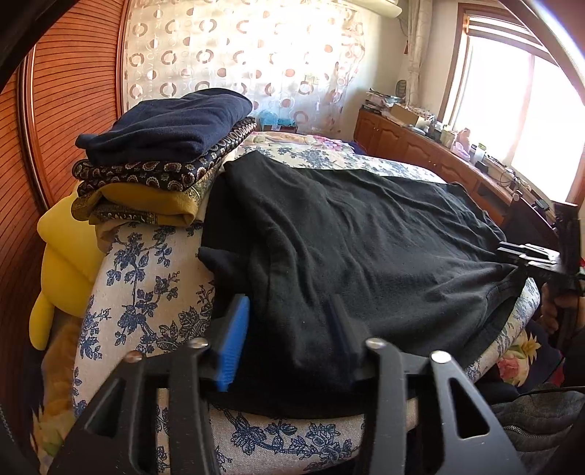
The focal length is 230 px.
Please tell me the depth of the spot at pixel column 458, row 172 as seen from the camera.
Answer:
approximately 106.4 centimetres
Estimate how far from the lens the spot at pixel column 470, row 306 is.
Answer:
approximately 14.9 centimetres
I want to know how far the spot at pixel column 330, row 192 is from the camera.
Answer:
approximately 27.4 centimetres
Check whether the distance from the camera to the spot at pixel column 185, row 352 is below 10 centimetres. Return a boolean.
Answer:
true
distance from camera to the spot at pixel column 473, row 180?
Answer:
approximately 97.0 centimetres
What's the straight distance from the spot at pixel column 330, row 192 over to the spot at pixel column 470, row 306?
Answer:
approximately 20.7 centimetres
